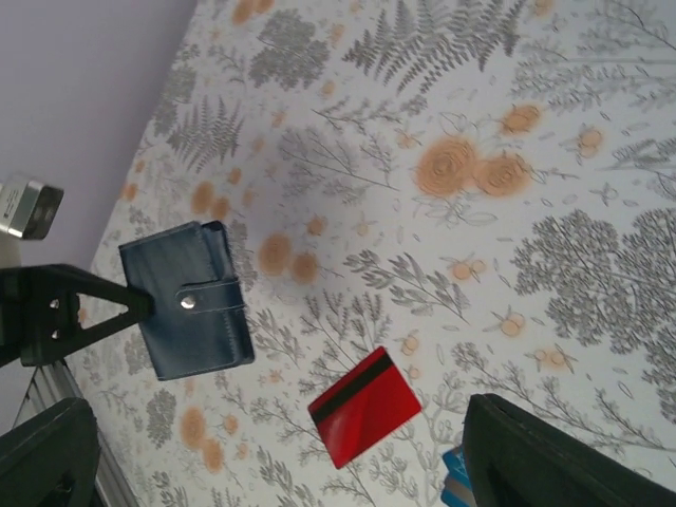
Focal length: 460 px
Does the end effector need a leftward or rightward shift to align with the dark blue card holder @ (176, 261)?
Left
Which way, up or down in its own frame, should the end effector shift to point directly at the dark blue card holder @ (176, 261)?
Down
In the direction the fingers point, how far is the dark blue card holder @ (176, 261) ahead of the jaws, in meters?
Approx. 0.207 meters
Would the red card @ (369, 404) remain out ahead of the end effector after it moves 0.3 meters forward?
Nope
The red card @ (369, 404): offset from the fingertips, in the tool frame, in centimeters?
6.0 centimeters right; 16.6 centimeters down; 18.2 centimeters forward
